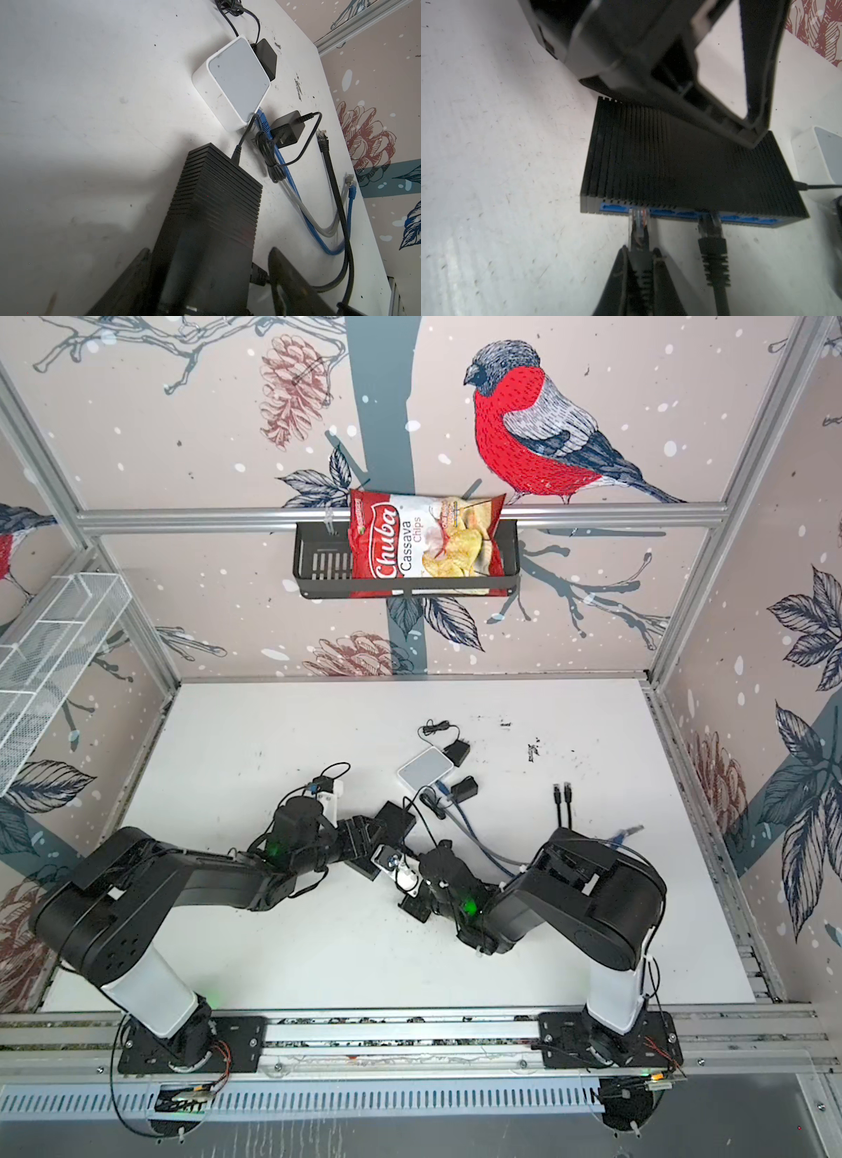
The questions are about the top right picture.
the switch at pixel (688, 169) depth estimate - 11.0 cm
the plug at pixel (638, 227) in-plane fingertip correction - 0.0 cm to the right; 1.3 cm up
the switch at pixel (688, 169) alignment move from the gripper's centerline - 3.2 cm to the right; 3.0 cm up
gripper advance to level with the plug at pixel (638, 227) - 0.7 cm
